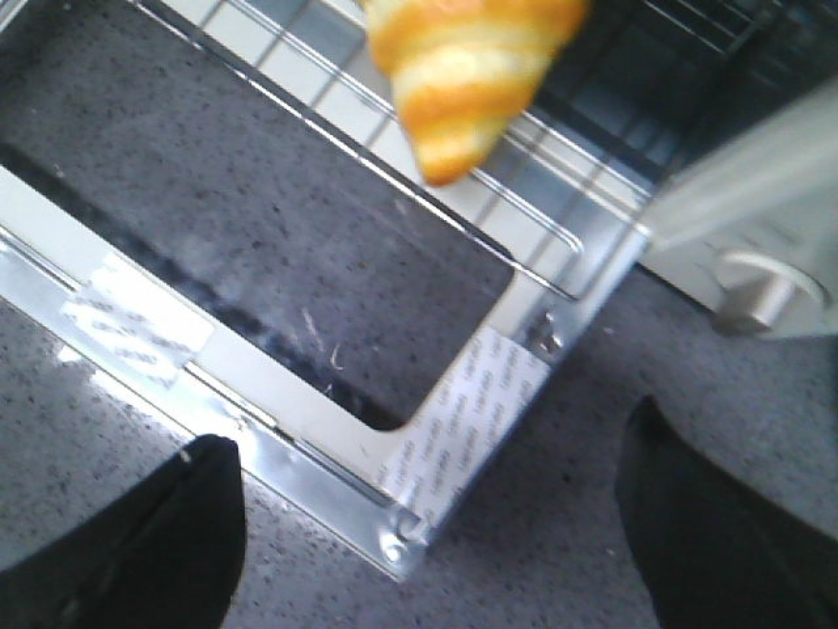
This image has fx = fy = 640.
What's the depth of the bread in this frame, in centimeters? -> 17.9 centimetres.
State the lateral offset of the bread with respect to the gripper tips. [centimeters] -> 1.1 centimetres right.
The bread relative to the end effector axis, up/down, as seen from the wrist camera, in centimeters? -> 6.9 centimetres up.
